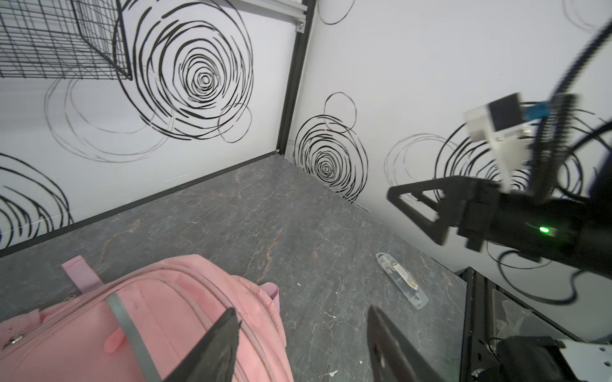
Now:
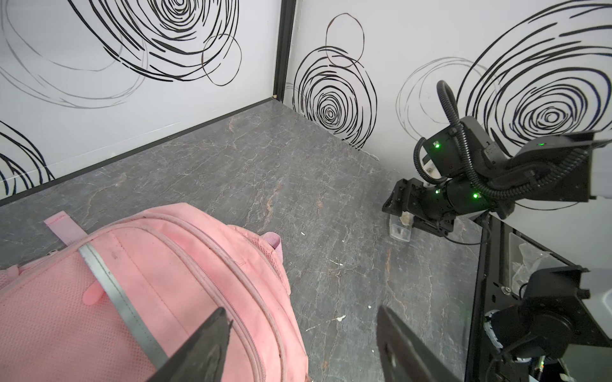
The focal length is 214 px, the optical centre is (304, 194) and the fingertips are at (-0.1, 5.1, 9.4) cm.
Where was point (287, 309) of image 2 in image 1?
[284, 361]
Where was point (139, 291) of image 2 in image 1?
[155, 340]
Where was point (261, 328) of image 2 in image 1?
[261, 380]
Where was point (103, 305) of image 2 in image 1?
[120, 353]
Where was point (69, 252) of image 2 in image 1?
[97, 301]
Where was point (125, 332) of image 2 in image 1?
[143, 380]
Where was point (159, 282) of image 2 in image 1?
[173, 333]
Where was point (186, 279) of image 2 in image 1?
[197, 330]
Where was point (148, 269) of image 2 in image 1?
[164, 319]
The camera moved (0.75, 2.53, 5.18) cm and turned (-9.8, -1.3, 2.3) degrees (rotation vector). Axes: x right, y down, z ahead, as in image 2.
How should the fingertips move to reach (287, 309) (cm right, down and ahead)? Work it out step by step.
Same point in image 1: (284, 361)
Lens distortion: small
With the camera's turn undone = (284, 361) rotated by (9.8, 1.3, -2.3) degrees = (296, 309)
Disparity in x = 296 − 287 = 9 px, too small to triangulate
Depth by eye ≈ 25.0 cm
Right of the camera ≈ -1.9 cm
Down from the camera ≈ 12.5 cm
Offset = (right, down, depth) − fingertips = (-1.9, 12.5, 25.0) − (-0.1, 5.1, 9.4) = (-1.8, 7.4, 15.6) cm
Between the fingers? no
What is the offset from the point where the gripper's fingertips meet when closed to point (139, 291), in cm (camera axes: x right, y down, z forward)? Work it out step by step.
Same point in image 1: (155, 340)
Lens distortion: small
With the camera's turn undone = (155, 340) rotated by (9.8, 1.3, -2.3) degrees = (180, 295)
Disparity in x = 180 − 139 = 41 px
Pixels from centre = 180 − 304 = -124 px
Depth = (focal length × move right − pixels from centre × move ahead) ÷ disparity = (214 × 0.75 − (-124) × 5.18) ÷ 41 = (160.5 − (-642.32)) ÷ 41 = 802.82 ÷ 41 = 19.6 cm
Right of the camera ≈ -15.1 cm
Down from the camera ≈ 8.3 cm
Offset = (right, down, depth) − fingertips = (-15.1, 8.3, 19.6) − (-0.1, 5.1, 9.4) = (-15.0, 3.2, 10.2) cm
Between the fingers? no
